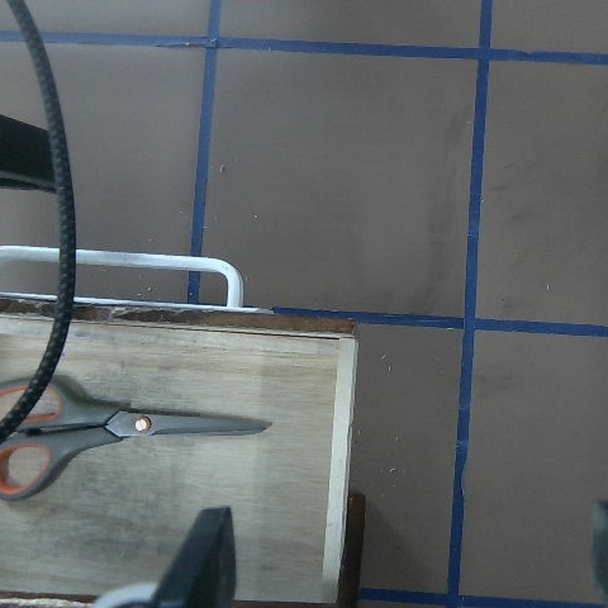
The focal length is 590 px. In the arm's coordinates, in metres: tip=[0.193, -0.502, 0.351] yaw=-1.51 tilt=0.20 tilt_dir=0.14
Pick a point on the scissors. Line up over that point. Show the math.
Scissors: pixel (67, 423)
Spot straight below the gripper: (389, 410)
Offset right in the image ≈ -0.211 m
Offset up in the image ≈ 0.006 m, after correcting for the viewing angle (in raw pixels, the point is below the landing spot)
Image right, in the arm's axes = (cos(yaw), sin(yaw)) = (cos(-1.51), sin(-1.51)) = (0.061, -0.998)
Image up, in the arm's axes = (-sin(yaw), cos(yaw)) = (0.998, 0.061)
Move = offset right × image right + offset up × image up = -0.211 × (0.061, -0.998) + 0.006 × (0.998, 0.061) = (-0.007, 0.211) m
Goal = tip + move = (0.193, -0.502) + (-0.007, 0.211) = (0.186, -0.291) m
Distance to move = √((-0.007)² + 0.211²) = 0.211 m
Lined up before the move (within 0.02 m)? 0.211 ≥ 0.02, so no
